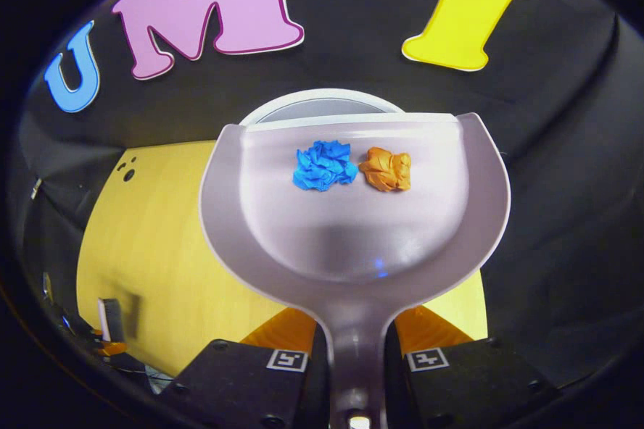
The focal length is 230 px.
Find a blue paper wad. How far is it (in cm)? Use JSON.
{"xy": [324, 166], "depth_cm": 16.2}
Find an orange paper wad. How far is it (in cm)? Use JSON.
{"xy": [386, 169], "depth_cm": 15.6}
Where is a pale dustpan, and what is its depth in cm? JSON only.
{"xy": [353, 236], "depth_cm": 15.6}
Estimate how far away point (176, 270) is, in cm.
27.9
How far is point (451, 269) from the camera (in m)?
0.121
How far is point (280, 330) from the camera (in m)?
0.089
